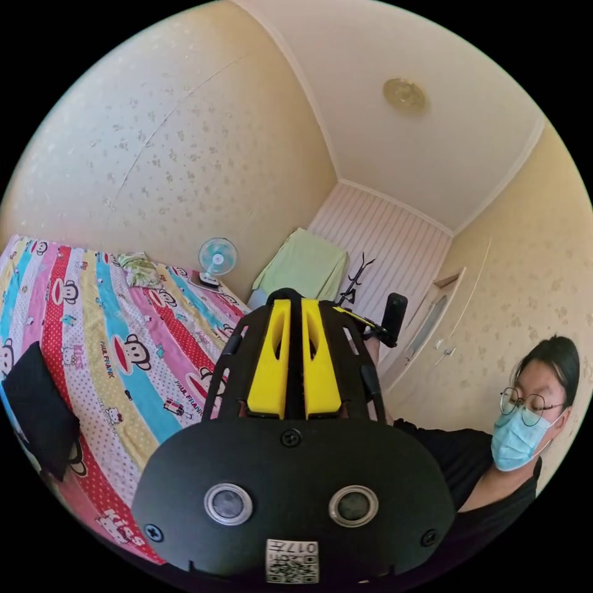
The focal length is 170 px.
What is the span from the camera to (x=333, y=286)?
81.92 inches

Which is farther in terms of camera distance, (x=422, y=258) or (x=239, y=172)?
(x=422, y=258)

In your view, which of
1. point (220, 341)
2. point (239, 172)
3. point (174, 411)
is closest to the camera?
point (174, 411)

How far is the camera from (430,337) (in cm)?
127.4

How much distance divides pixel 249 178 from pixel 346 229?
1457 mm

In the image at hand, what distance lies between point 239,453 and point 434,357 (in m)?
1.44

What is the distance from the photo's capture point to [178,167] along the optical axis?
31.94 inches

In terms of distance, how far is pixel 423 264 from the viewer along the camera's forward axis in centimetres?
193.1

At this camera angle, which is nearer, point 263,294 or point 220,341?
point 220,341

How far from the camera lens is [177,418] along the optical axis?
0.36 m

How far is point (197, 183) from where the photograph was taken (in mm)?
1001

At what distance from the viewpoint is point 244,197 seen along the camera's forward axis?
1.41 m

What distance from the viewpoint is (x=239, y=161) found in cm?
113.6

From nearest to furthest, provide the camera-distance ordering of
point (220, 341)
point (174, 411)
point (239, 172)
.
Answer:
1. point (174, 411)
2. point (220, 341)
3. point (239, 172)

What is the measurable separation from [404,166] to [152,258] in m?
2.65

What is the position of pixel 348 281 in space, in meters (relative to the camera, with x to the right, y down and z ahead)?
(0.607, -0.253, 2.170)

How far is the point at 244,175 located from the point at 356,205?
1.66 metres

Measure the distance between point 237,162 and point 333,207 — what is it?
160.7 centimetres

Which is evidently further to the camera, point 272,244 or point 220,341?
point 272,244

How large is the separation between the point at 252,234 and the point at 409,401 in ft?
6.79

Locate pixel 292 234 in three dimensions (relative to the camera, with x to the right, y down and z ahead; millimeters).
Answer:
(-110, -898, 2219)

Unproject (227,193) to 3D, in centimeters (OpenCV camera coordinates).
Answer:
(-63.3, -93.6, 125.9)

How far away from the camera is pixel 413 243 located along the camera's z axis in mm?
1978
